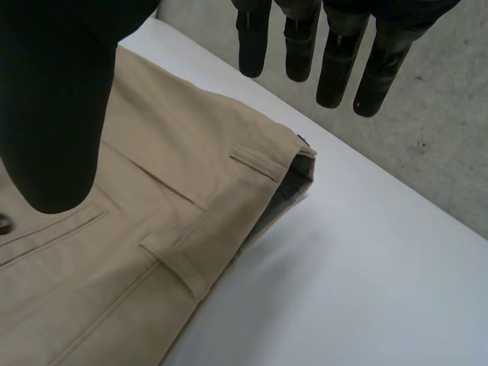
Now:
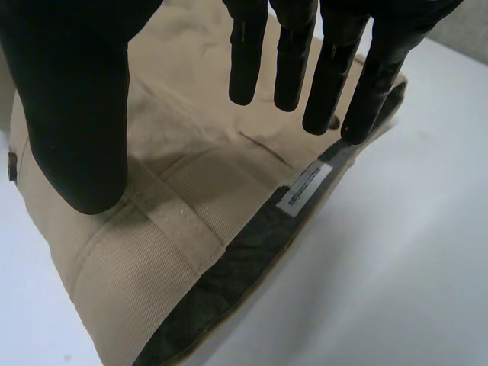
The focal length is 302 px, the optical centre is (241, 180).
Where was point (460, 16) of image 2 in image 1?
[348, 114]
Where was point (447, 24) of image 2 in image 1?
[338, 118]
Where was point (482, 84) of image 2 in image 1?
[367, 177]
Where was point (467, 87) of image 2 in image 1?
[355, 179]
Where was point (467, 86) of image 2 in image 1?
[355, 179]
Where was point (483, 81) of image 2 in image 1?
[368, 174]
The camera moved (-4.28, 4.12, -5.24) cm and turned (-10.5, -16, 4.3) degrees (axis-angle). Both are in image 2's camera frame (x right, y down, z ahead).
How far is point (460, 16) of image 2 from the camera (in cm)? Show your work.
In image 1: (348, 114)
Lens distortion: small
Corrected for the turn = (348, 114) rotated by (10.5, 16, -4.3) degrees = (460, 23)
Shift in y = 23 - 16 = 7 px, too small to triangulate
Depth: about 54.4 cm
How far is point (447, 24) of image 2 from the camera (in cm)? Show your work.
In image 1: (338, 118)
Lens distortion: small
Corrected for the turn = (338, 118) rotated by (10.5, 16, -4.3) degrees = (445, 30)
Shift in y = 30 - 24 = 6 px, too small to triangulate
Depth: about 56.3 cm
